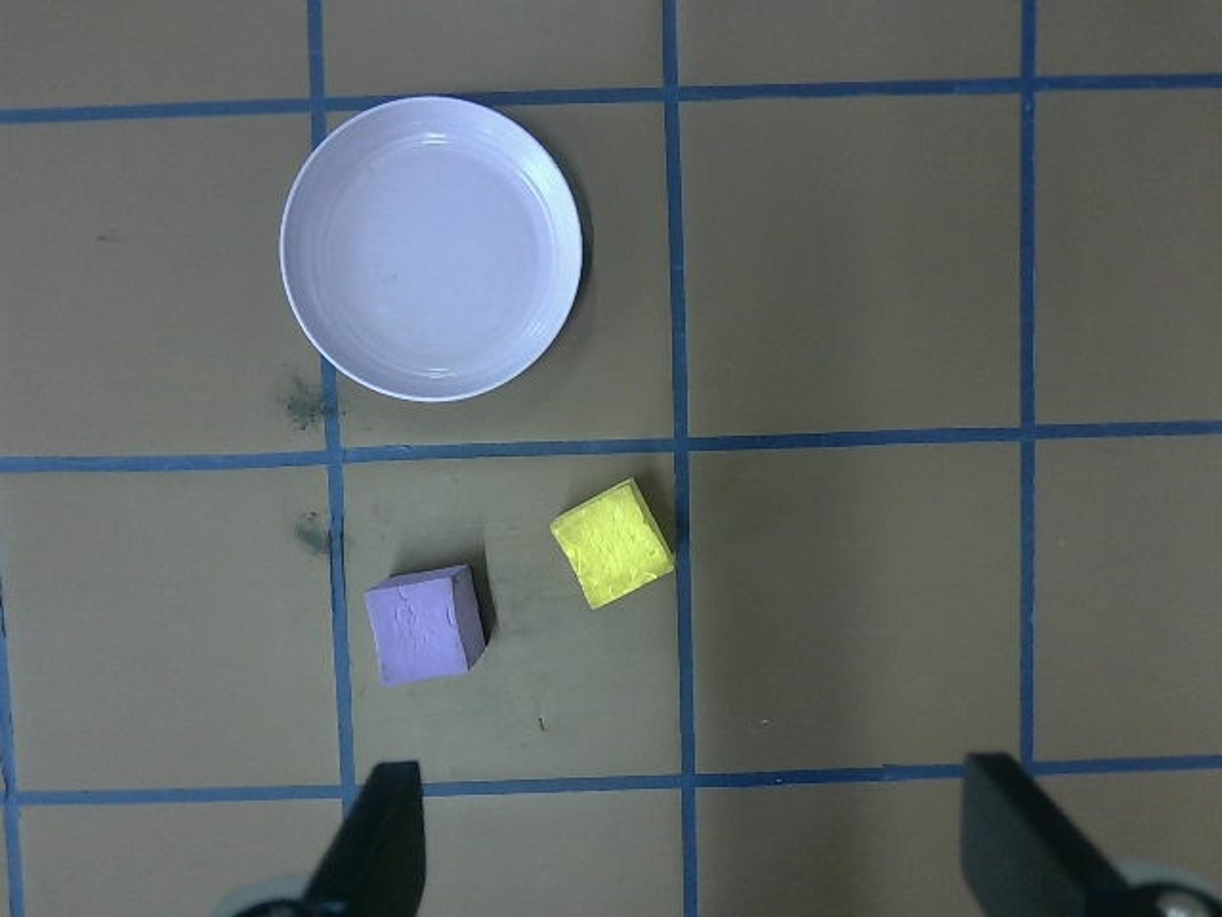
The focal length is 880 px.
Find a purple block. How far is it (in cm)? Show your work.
Location: (422, 627)
Edge pixels: (372, 634), (480, 616)
Size in pixels = sqrt((480 - 372)**2 + (634 - 616)**2) = 109 px
Physical size ~ 7.2 cm
Depth = focal length * physical size / size in pixels = 880 * 7.2 / 109 = 58.1 cm
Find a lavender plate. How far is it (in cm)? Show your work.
Location: (430, 249)
Edge pixels: (279, 249), (583, 249)
Size in pixels = 583 - 279 = 304 px
Physical size ~ 20.0 cm
Depth = focal length * physical size / size in pixels = 880 * 20.0 / 304 = 57.9 cm
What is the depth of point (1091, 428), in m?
0.615
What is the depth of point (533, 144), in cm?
58.4
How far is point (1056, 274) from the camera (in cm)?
61.0
